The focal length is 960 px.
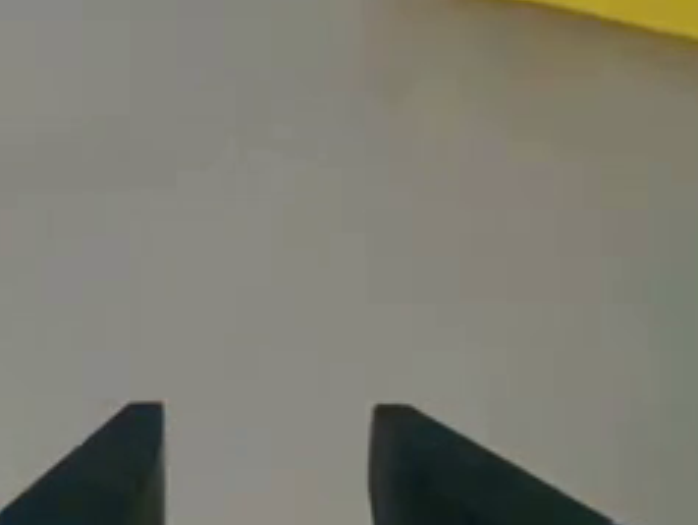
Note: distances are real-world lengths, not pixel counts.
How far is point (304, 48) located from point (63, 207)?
91mm

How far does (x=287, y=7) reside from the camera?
30.1 cm

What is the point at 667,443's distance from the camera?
28.3 cm

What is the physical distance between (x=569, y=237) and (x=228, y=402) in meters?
0.115

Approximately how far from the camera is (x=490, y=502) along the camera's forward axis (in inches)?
3.23

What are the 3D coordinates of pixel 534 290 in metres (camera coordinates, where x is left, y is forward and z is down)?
(-0.052, 0.289, 0.008)

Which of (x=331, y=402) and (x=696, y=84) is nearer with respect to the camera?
(x=331, y=402)

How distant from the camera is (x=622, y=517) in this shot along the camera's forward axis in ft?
0.893

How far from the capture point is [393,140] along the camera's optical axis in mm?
294

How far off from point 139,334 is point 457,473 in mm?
180

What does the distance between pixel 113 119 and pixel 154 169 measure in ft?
0.065

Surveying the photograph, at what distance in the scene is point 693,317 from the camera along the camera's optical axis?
0.299 metres

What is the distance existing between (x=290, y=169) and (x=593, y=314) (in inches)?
3.82

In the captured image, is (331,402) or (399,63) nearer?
(331,402)

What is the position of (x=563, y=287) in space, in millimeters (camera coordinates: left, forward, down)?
(-60, 291, 7)

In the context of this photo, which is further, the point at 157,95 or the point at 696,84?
the point at 696,84

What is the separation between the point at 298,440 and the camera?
0.256 m

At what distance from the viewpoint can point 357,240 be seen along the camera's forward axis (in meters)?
0.280

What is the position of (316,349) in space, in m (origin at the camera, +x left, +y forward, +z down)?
(0.010, 0.266, 0.024)

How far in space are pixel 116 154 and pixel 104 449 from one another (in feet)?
0.635

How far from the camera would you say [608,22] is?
328 mm
